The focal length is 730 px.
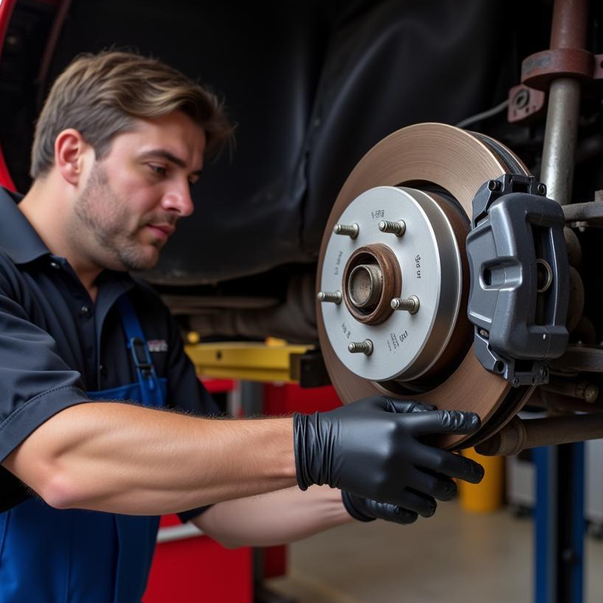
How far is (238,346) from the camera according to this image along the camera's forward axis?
160cm

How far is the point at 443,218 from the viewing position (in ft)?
1.83

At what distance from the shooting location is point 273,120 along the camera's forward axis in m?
1.09

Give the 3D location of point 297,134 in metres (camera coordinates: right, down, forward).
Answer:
(-0.01, -0.24, 1.06)

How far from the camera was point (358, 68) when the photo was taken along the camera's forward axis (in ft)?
3.01

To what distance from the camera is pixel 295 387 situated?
3036 millimetres

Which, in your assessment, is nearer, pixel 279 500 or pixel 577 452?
pixel 279 500

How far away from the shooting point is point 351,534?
371 centimetres

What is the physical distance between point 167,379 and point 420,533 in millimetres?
3016

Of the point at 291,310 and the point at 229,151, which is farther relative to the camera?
the point at 291,310

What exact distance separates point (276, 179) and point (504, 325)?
668mm

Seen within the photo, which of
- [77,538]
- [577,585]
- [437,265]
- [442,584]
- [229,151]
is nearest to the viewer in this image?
[437,265]

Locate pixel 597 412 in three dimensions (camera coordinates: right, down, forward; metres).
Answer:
(0.27, 0.10, 0.66)

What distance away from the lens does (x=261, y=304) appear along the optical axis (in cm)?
139

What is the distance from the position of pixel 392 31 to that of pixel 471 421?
0.54 m

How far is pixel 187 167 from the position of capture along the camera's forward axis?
91 centimetres

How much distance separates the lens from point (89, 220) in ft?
2.92

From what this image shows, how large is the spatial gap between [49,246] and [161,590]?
1.72 metres

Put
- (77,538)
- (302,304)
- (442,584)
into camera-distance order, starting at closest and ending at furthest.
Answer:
1. (77,538)
2. (302,304)
3. (442,584)

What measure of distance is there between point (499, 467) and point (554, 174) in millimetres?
3803

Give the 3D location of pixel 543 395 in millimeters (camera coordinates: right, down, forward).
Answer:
(238, 92, 707)

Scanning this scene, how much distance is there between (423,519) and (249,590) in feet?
6.00

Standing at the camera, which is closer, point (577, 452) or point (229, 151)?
point (229, 151)
